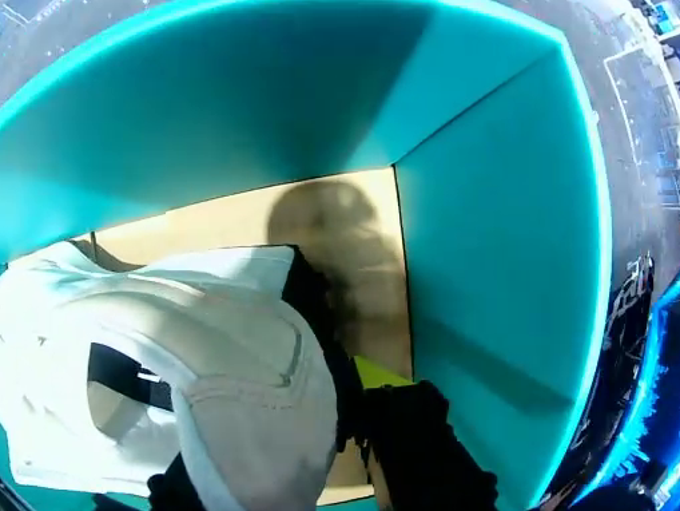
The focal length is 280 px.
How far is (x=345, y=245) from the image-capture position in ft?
0.56

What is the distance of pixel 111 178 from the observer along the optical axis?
3.05 inches

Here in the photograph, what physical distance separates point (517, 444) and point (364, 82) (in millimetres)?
133

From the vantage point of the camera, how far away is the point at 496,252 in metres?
0.09

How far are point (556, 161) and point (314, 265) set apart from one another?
13.8cm

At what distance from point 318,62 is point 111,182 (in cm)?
9.0

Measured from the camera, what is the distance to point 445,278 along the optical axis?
0.429ft

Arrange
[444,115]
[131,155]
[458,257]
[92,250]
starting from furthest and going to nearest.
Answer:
[92,250], [458,257], [444,115], [131,155]

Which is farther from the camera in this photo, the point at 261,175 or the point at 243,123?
the point at 261,175

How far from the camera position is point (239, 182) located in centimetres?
13.6

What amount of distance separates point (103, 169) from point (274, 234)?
4.13 inches

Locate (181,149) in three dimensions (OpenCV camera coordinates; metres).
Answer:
(-0.051, -0.035, 0.077)

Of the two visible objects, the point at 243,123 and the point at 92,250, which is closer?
the point at 243,123

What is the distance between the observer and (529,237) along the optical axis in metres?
0.07

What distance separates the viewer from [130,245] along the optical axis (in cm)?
14.9

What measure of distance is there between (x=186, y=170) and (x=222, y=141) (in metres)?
0.03

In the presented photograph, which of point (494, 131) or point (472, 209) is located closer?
point (494, 131)

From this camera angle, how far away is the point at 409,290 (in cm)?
17.9

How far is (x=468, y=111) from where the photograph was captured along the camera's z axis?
0.09 metres

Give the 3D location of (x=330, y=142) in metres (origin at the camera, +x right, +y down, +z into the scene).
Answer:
(-0.003, -0.045, 0.107)

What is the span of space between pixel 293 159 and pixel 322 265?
70mm

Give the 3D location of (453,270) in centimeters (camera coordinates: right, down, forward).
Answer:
(5.2, 0.7, 12.2)

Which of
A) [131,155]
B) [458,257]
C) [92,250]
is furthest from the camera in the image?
[92,250]
